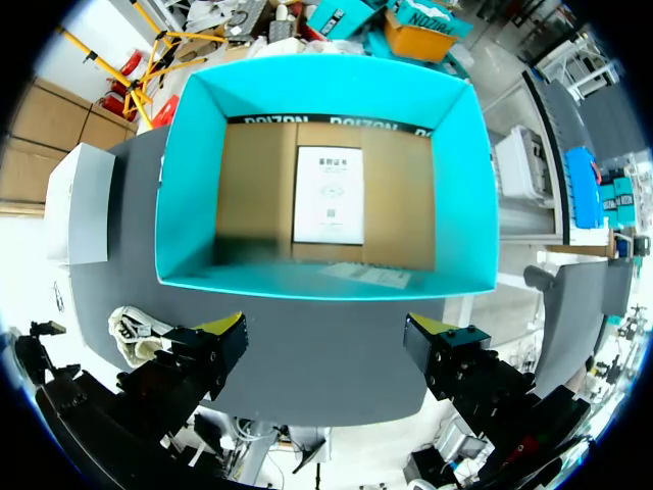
how far away is pixel <429, 260> from the camera in this shot
About 341 mm.
Between pixel <478, 123> and pixel <424, 391>, what's closest to the camera?
Pixel <478, 123>.
Is pixel <445, 84> or is pixel <306, 357> the farther one from the camera?
Pixel <306, 357>.
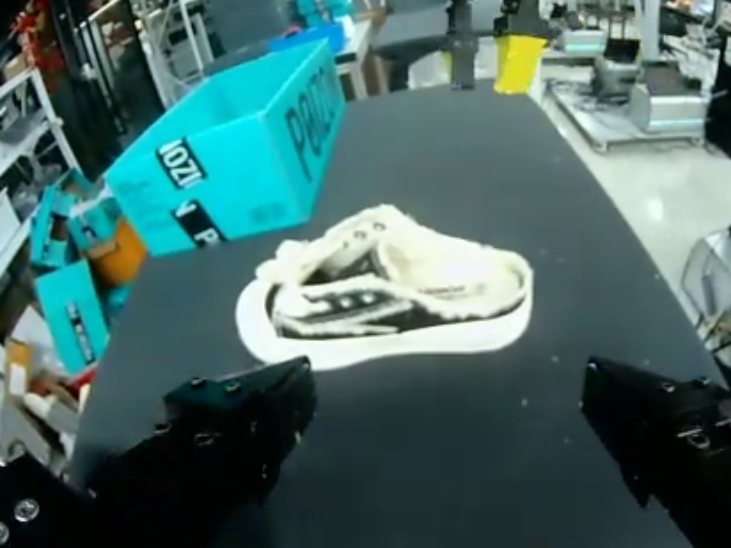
how far away is pixel <171, 46> from the camera in this shot
About 3225 mm.
Between pixel <353, 105> and pixel <469, 364>, what's closest to the camera?
Pixel <469, 364>.
Is pixel <604, 291> or is pixel <691, 29> the farther one from the camera?
Pixel <691, 29>.
